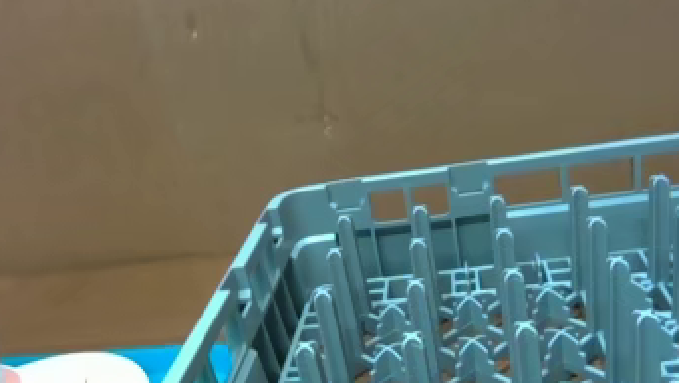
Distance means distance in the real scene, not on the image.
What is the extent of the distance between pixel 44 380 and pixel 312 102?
1.071 feet

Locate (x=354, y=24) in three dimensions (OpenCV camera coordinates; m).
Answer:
(0.013, -0.143, 0.576)

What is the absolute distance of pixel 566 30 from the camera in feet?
1.787

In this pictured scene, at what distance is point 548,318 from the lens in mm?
428

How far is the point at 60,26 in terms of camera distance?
0.632m

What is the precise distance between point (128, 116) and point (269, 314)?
1.047 ft

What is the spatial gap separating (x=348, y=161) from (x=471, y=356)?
10.72 inches

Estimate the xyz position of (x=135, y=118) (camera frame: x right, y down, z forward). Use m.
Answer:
(-0.201, -0.072, 0.652)

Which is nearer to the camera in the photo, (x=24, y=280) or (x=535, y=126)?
(x=535, y=126)

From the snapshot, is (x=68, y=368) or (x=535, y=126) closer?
(x=68, y=368)

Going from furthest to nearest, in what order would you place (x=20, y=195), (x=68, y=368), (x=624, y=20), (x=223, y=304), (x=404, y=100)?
(x=20, y=195), (x=404, y=100), (x=624, y=20), (x=68, y=368), (x=223, y=304)

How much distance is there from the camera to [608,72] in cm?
55.0

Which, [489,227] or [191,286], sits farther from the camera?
[191,286]

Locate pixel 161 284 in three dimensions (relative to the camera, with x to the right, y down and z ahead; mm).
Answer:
(-180, 95, 652)

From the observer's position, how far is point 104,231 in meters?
0.712

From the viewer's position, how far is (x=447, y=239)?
1.634ft

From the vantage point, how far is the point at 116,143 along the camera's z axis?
66.8cm

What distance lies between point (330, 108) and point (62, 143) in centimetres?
29.1

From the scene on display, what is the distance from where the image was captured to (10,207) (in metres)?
0.727

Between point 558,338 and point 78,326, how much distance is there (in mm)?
437

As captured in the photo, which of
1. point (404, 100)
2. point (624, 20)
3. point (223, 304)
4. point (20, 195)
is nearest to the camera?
point (223, 304)

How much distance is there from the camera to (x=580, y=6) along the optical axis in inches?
21.10

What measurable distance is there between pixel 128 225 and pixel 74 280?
87 mm
